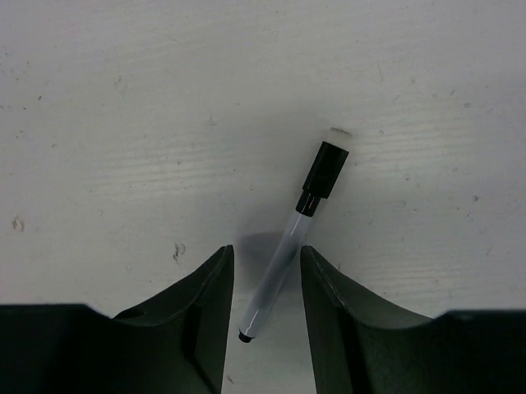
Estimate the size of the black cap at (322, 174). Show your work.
Actual size ~ 2.3 cm
Edge pixels: (314, 194), (336, 146)
Size in the image = sqrt((336 - 314)**2 + (194 - 146)**2) = 53 px
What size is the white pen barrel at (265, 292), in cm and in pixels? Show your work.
Actual size ~ 6.5 cm
Edge pixels: (246, 335), (303, 215)
Size in the image = sqrt((303 - 246)**2 + (335 - 215)**2) = 133 px
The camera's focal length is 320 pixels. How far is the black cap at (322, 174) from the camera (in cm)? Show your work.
Distance = focal length * actual size / size in the image = 320 * 2.3 / 53 = 13.9 cm
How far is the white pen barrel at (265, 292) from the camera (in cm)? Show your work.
Distance = focal length * actual size / size in the image = 320 * 6.5 / 133 = 15.6 cm
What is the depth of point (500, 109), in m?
0.140
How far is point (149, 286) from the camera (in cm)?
16.7
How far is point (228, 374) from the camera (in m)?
0.170
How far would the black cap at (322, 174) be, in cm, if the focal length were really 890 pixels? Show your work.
Distance = focal length * actual size / size in the image = 890 * 2.3 / 53 = 38.6 cm
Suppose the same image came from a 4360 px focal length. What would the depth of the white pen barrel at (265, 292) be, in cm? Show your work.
Distance = focal length * actual size / size in the image = 4360 * 6.5 / 133 = 213.1 cm
